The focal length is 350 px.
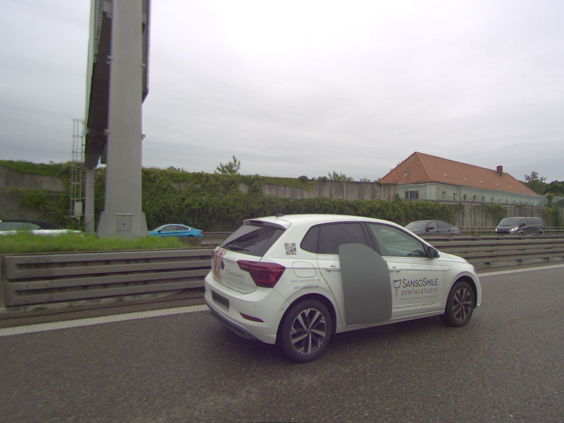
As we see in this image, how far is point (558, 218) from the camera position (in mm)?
58371

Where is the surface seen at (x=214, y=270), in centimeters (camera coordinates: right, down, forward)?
(-59, 50, 301)

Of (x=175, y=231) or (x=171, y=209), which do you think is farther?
(x=171, y=209)

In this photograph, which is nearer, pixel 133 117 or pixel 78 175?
pixel 133 117

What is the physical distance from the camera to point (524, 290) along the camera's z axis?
22.6ft

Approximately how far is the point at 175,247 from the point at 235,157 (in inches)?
1509

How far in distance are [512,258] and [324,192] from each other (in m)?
28.4

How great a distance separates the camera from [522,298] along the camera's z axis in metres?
6.35

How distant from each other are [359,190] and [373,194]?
198 centimetres

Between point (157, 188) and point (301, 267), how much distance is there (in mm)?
32697

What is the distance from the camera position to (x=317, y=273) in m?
3.55

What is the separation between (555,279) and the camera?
8.25 meters

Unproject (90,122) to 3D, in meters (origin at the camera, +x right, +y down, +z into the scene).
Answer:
(-9.29, -4.14, 16.88)

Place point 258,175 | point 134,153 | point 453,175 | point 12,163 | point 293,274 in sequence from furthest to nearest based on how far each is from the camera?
point 453,175, point 258,175, point 12,163, point 134,153, point 293,274

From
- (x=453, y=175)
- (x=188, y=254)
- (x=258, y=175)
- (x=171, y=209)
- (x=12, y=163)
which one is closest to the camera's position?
(x=188, y=254)

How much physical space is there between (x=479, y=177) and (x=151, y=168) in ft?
181

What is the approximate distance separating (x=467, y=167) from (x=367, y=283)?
224 feet

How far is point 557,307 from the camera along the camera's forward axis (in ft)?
19.1

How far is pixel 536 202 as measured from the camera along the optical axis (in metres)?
56.9

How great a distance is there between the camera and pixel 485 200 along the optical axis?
4930 cm

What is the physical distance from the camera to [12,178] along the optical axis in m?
29.1

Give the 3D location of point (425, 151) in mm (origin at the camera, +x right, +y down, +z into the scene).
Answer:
(23564, -9473, 57245)
